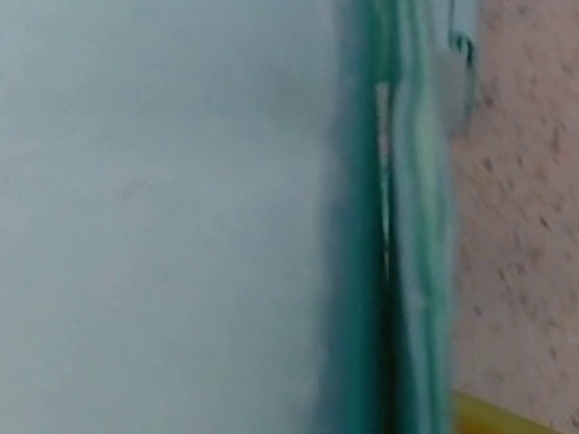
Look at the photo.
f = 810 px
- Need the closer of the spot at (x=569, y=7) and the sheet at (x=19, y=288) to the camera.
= sheet at (x=19, y=288)
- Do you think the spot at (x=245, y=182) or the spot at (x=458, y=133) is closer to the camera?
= spot at (x=245, y=182)
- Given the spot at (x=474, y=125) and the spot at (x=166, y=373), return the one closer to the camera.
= spot at (x=166, y=373)
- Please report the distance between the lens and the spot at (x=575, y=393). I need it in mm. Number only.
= 200
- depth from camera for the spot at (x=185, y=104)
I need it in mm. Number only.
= 70
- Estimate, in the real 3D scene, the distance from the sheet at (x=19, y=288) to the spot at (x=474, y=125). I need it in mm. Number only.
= 184
